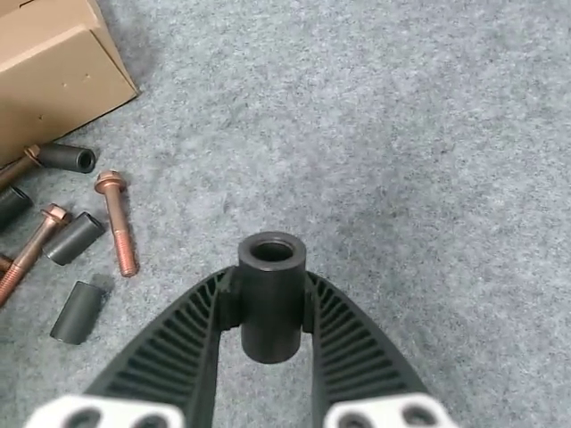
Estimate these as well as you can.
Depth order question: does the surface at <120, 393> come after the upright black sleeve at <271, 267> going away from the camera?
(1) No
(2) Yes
1

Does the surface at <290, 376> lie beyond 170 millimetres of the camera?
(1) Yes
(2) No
1

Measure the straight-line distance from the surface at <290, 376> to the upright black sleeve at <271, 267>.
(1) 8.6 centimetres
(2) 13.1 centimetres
2

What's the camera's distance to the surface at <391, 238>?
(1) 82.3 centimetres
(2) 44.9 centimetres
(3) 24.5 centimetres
3

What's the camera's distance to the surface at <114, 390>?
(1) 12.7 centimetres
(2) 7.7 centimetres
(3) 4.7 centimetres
2

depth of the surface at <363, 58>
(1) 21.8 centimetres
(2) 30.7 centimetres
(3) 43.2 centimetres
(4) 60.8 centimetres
2

